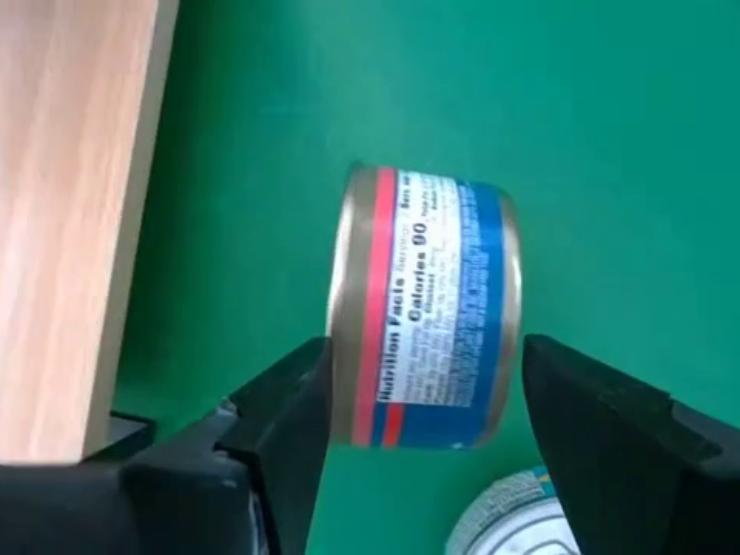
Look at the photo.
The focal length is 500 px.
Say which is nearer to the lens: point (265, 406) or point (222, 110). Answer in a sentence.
Checking point (265, 406) against point (222, 110), the one with less depth is point (265, 406).
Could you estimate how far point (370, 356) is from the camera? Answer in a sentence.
The camera is separated from point (370, 356) by 118 millimetres.
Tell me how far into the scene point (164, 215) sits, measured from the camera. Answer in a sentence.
The image puts point (164, 215) at a depth of 213 millimetres.
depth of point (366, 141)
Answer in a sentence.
The camera depth at point (366, 141) is 207 millimetres.
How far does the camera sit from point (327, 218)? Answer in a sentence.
The camera sees point (327, 218) at a depth of 207 millimetres.
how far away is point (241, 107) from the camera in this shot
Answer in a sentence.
Point (241, 107) appears at a camera distance of 211 millimetres.
